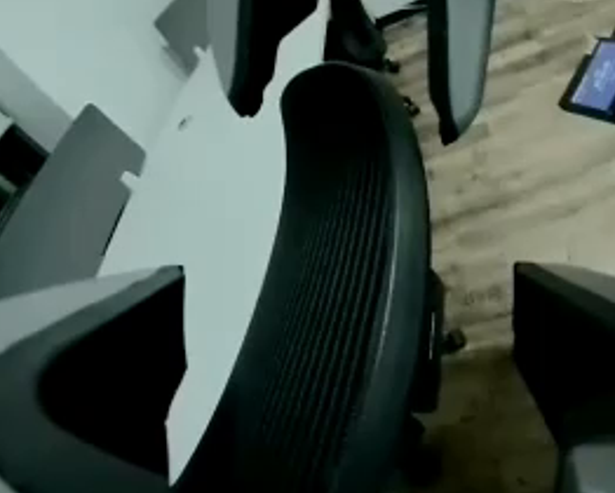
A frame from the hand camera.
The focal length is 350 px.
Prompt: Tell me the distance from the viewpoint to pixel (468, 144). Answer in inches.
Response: Estimated at 52.8 inches.

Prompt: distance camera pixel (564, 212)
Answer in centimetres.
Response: About 103.0 centimetres from the camera.

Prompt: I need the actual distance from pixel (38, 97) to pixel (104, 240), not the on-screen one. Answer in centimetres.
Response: roughly 44.4 centimetres

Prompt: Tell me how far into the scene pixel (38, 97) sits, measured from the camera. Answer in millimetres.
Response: The camera is 838 millimetres from pixel (38, 97).

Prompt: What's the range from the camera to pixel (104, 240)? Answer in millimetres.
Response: Depth: 916 millimetres.

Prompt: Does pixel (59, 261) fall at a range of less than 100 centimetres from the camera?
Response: yep

